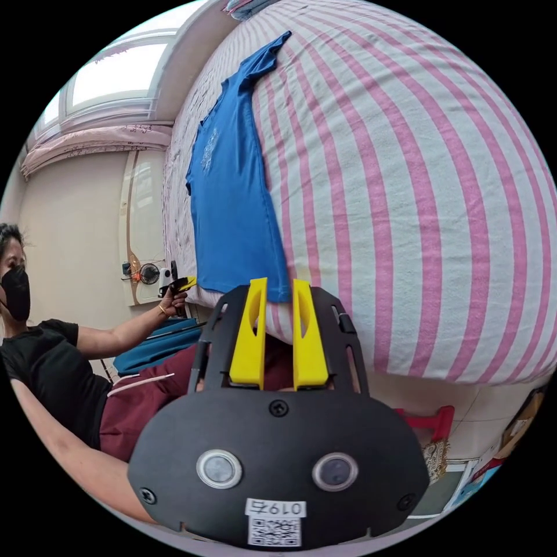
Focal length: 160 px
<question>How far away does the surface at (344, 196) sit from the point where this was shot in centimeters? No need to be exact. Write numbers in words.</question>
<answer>fourteen centimetres</answer>
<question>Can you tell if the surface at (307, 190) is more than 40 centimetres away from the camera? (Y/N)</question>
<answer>N</answer>
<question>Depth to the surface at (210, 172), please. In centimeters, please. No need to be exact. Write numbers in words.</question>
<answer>forty centimetres</answer>
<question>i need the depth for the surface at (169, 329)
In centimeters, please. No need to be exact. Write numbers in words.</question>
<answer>one hundred twenty centimetres</answer>
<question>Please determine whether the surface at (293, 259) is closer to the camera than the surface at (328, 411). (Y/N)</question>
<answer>N</answer>
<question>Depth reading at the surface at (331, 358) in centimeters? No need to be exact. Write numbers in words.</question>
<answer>seven centimetres</answer>
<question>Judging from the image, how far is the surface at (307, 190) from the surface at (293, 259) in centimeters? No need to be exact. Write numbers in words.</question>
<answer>nine centimetres</answer>
